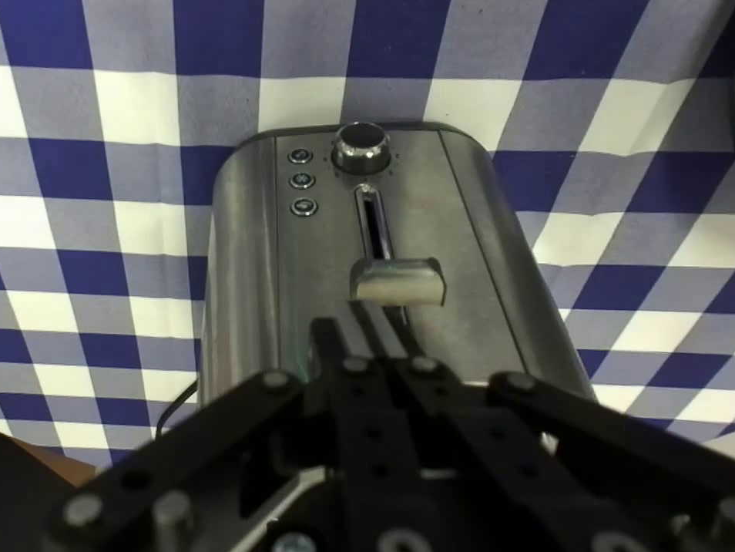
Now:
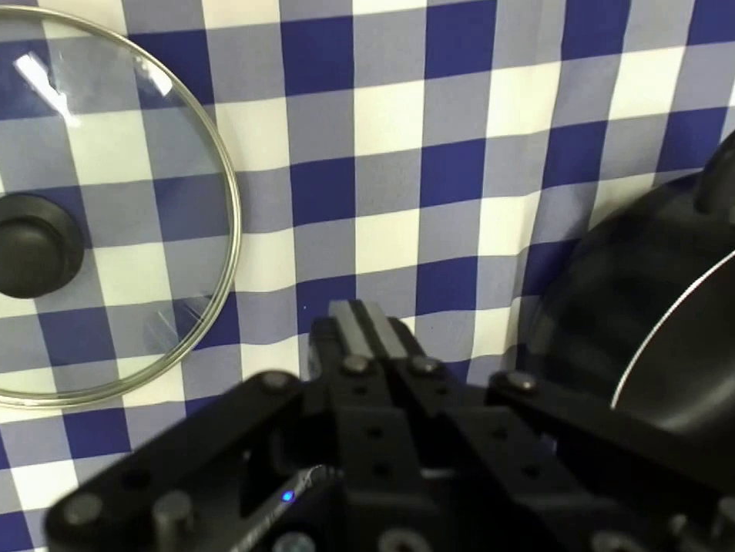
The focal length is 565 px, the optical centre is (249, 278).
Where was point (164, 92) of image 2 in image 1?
out of view
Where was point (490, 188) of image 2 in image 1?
out of view
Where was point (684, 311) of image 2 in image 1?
out of view
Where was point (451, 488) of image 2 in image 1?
on the gripper
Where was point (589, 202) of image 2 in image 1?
out of view
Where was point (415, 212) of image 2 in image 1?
out of view
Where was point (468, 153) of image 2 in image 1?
out of view
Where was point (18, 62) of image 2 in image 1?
out of view
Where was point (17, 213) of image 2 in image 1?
out of view
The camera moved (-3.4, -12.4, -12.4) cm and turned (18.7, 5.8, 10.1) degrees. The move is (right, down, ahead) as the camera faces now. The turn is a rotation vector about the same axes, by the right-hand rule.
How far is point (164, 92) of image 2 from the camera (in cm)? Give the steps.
Match in image 1: out of view, so can't triangulate
Depth ≈ 32.5 cm
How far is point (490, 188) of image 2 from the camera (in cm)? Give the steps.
Match in image 1: out of view, so can't triangulate
Depth ≈ 38.0 cm
